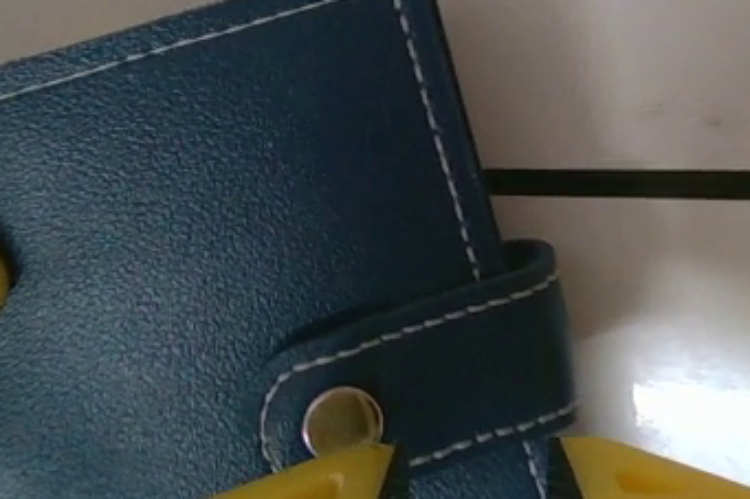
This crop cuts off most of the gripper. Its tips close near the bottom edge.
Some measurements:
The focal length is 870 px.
| the metal snap at (344, 414) lateral displacement from the fingertips | 15 mm to the left |
| TCP approach offset of the metal snap at (344, 414) | 9 mm |
| the navy-blue folding wallet at (232, 201) side-to-side offset from the fingertips | 29 mm to the left |
| Aim at the navy-blue folding wallet at (232, 201) image vertical direction | up |
| depth of the navy-blue folding wallet at (232, 201) | 102 mm |
